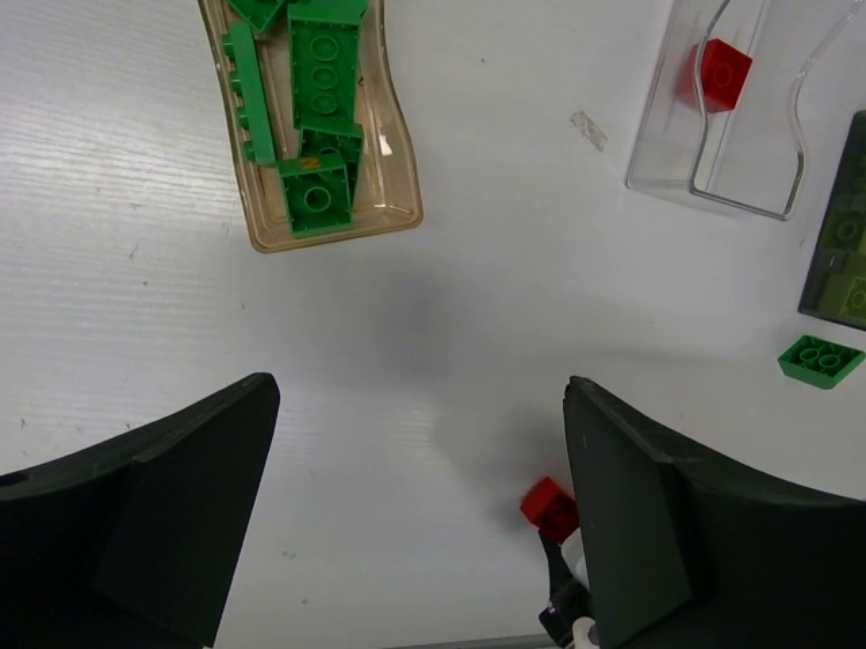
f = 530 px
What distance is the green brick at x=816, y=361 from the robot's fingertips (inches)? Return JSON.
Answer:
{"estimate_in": 15.6}
